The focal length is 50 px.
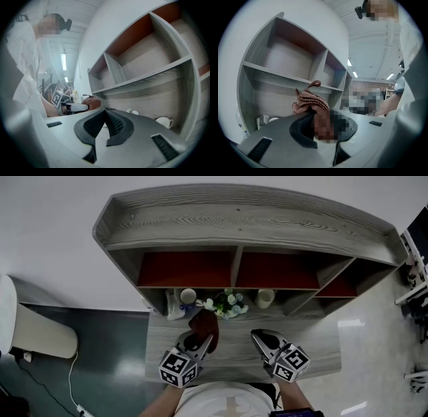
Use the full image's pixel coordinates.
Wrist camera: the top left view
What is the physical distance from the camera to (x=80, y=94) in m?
1.84

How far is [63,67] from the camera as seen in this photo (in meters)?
1.90

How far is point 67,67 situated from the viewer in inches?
94.99

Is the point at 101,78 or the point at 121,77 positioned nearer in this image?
the point at 121,77

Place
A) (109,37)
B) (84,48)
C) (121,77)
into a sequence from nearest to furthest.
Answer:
(121,77)
(109,37)
(84,48)

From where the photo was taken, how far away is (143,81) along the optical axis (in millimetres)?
226

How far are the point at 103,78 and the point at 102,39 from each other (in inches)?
18.61

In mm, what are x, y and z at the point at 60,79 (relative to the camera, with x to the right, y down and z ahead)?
(-3586, -267, 3154)

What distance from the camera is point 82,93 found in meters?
1.45

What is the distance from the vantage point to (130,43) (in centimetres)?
22.5

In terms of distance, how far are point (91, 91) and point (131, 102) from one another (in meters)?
0.36

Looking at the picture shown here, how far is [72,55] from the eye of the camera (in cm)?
186.5

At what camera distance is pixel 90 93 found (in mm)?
923

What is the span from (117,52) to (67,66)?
314.9 cm

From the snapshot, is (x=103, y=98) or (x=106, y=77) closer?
(x=106, y=77)

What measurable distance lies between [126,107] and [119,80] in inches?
9.07

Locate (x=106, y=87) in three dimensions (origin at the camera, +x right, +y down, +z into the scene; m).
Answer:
(0.014, 0.045, 0.490)
